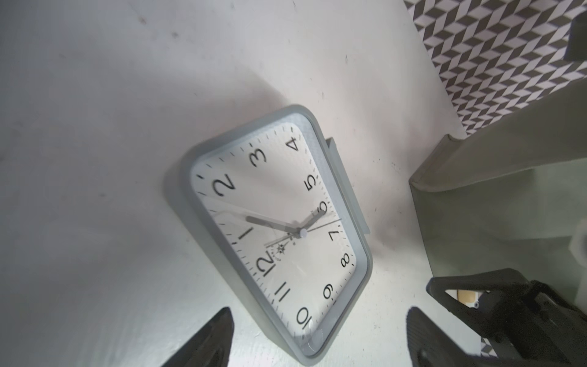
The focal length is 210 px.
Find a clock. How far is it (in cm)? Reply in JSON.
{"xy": [260, 193], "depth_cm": 13.5}
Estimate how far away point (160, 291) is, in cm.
11.9
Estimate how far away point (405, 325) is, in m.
0.32
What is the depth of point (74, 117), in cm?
9.9
